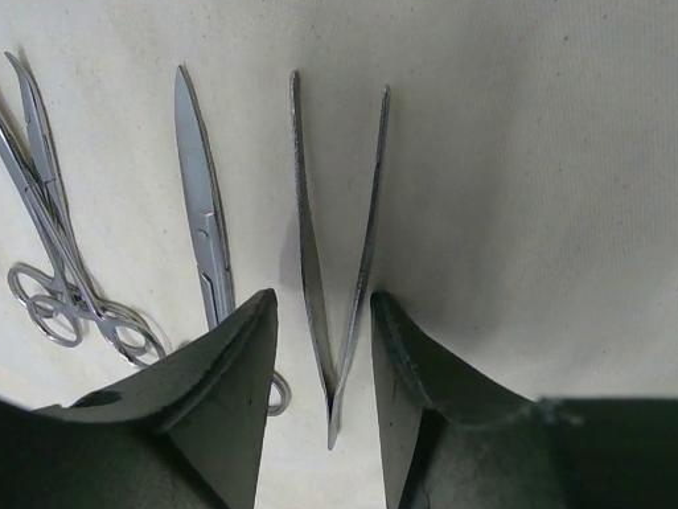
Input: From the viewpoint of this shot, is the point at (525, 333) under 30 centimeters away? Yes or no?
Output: yes
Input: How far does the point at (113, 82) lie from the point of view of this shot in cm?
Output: 13.3
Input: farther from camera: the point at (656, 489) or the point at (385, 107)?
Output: point at (385, 107)
